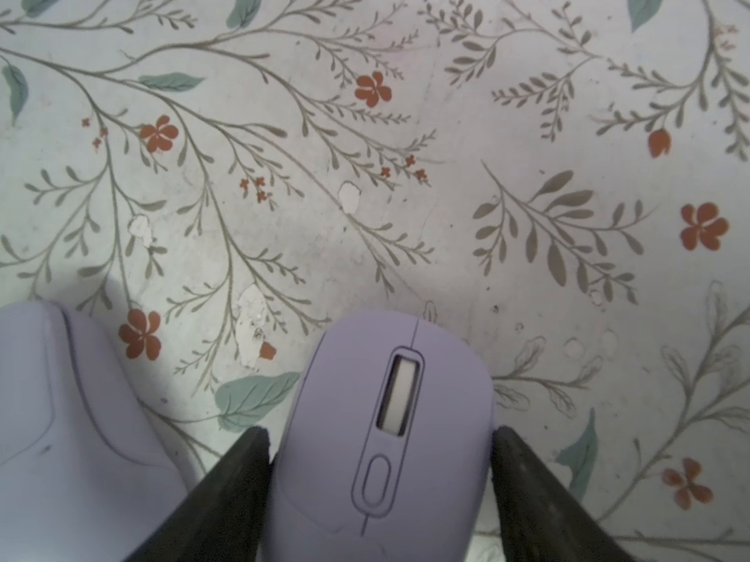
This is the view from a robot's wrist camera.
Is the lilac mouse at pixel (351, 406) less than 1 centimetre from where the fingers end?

no

